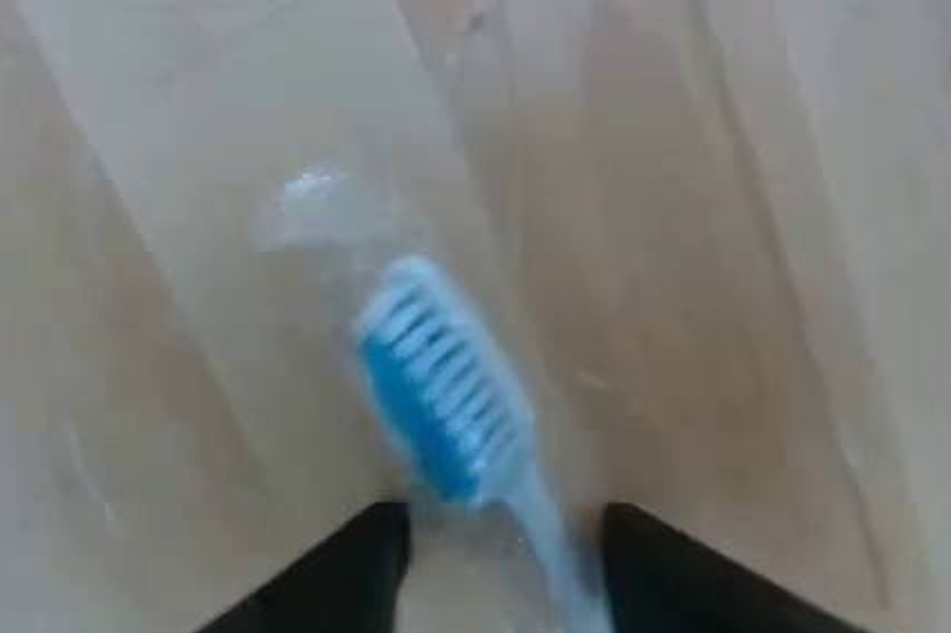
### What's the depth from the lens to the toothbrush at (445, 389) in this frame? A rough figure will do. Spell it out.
Nine centimetres

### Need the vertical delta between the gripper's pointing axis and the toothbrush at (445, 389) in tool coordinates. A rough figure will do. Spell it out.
Up by three centimetres

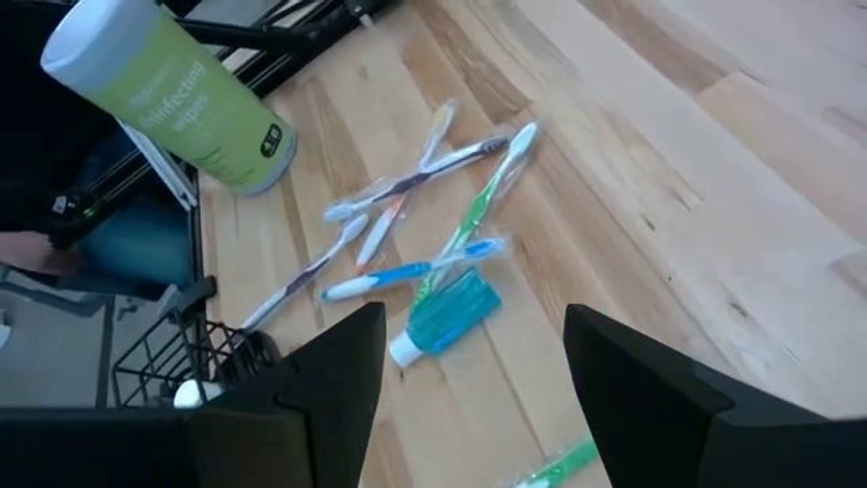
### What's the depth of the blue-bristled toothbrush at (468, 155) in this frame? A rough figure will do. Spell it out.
Forty centimetres

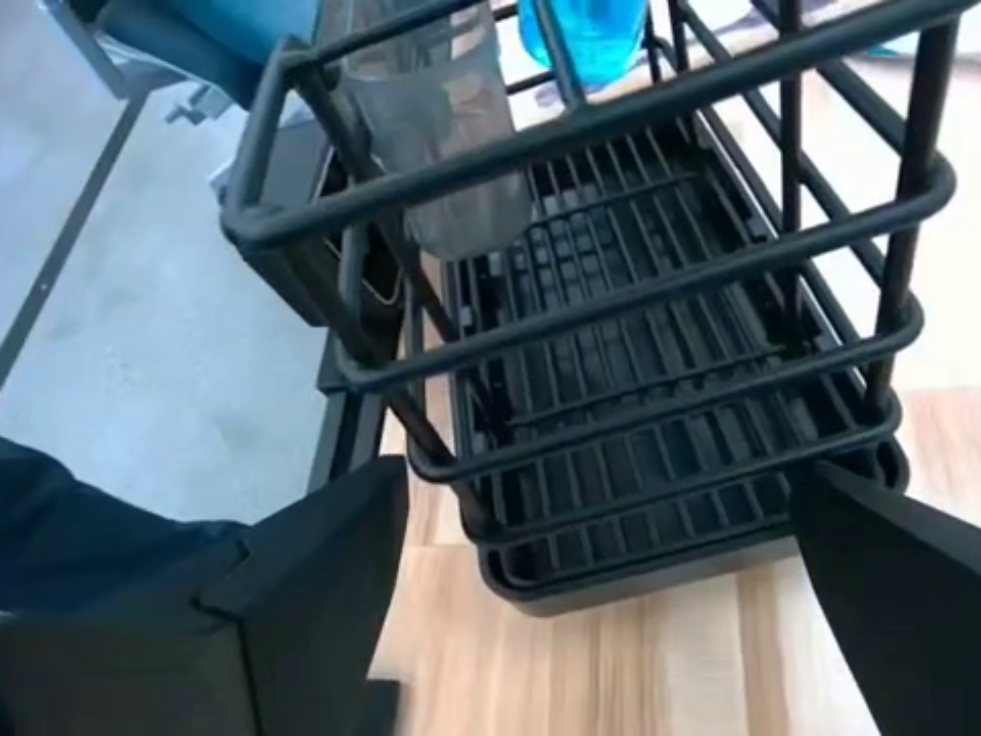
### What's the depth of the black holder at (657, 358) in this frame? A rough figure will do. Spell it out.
Seventeen centimetres

